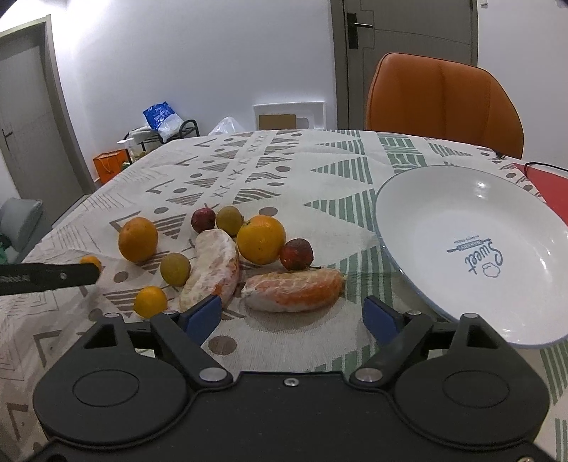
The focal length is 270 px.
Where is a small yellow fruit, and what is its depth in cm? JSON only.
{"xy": [151, 300], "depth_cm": 16.8}
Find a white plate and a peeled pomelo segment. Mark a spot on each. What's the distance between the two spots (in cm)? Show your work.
White plate: pixel (476, 244), depth ≈ 19.5 cm
Peeled pomelo segment: pixel (300, 291), depth ≈ 16.3 cm
Offset across the image ≈ 16.1 cm
Depth offset = 19.5 − 16.3 = 3.2 cm
Distance = √(offset across the image² + depth offset²) = √(16.1² + 3.2²) = 16.4 cm
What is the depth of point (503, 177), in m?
0.281
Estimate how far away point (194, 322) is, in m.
0.101
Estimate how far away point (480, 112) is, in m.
0.539
